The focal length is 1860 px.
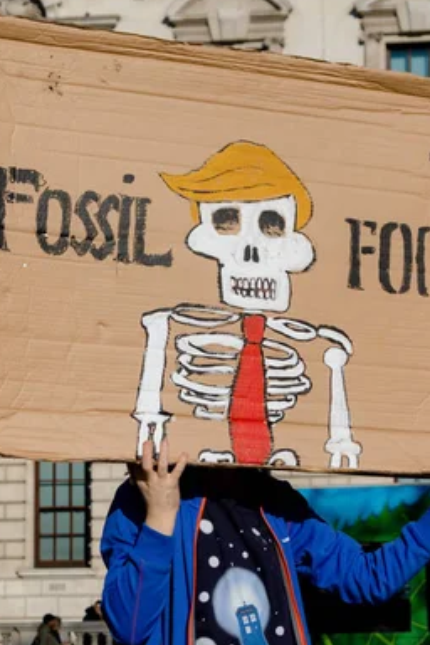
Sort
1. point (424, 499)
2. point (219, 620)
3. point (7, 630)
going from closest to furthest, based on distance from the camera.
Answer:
point (219, 620) → point (424, 499) → point (7, 630)

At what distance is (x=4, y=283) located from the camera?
5014mm

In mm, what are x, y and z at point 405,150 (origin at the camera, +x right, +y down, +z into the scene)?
(565, -510, 5514)

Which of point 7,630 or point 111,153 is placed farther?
point 7,630

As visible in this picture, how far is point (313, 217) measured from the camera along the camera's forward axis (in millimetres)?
5361

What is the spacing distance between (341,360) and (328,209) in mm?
450

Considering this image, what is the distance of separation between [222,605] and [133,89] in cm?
147

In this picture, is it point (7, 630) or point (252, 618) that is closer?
point (252, 618)

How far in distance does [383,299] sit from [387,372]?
8.5 inches

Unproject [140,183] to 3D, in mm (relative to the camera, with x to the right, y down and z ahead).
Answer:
(-210, -389, 5232)

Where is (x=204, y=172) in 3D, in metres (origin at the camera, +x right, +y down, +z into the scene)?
(-0.03, -0.43, 5.27)

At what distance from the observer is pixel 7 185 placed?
5.10 metres

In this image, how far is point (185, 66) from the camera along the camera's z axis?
5.27 metres

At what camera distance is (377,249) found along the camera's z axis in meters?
5.41

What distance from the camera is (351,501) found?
1567 cm

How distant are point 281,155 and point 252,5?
29716mm

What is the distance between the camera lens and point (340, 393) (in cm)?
526

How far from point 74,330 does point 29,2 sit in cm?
3074

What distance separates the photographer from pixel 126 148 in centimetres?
524

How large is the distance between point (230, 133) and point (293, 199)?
0.85 feet

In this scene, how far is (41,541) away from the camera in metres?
34.3

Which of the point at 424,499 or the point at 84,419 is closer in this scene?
the point at 84,419

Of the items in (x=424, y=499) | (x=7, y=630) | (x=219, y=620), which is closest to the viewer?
(x=219, y=620)
